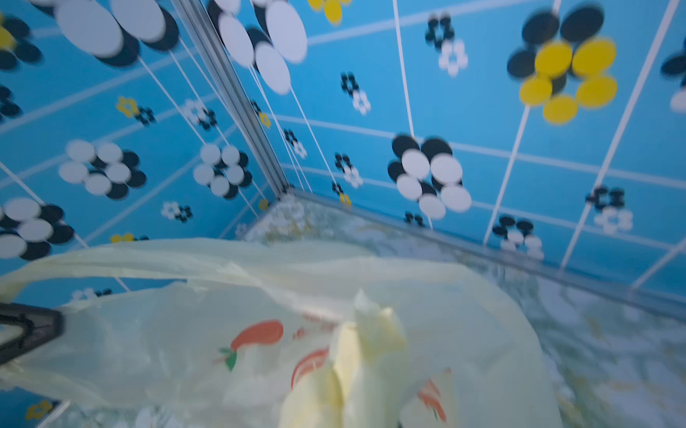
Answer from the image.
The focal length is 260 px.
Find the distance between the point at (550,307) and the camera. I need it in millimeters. 359 millimeters
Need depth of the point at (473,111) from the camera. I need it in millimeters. 352 millimeters
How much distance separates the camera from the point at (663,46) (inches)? 8.5 inches
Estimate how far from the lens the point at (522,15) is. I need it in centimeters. 26.2 centimeters
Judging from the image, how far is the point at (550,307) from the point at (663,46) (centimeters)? 30.5 centimeters
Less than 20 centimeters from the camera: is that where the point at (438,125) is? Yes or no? no
